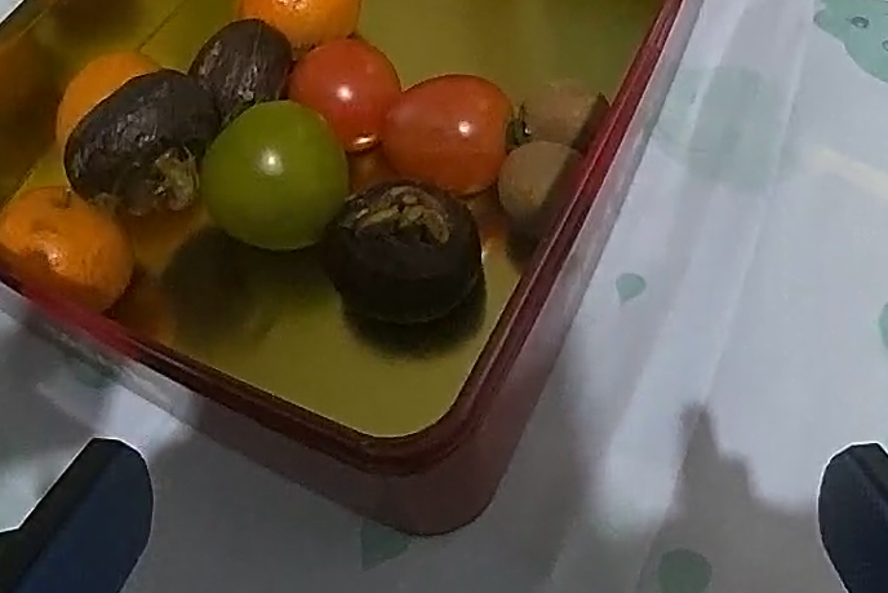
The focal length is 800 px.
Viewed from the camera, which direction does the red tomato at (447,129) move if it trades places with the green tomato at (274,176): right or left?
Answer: Left
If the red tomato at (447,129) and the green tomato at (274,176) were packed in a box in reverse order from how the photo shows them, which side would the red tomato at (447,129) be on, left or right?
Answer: Left
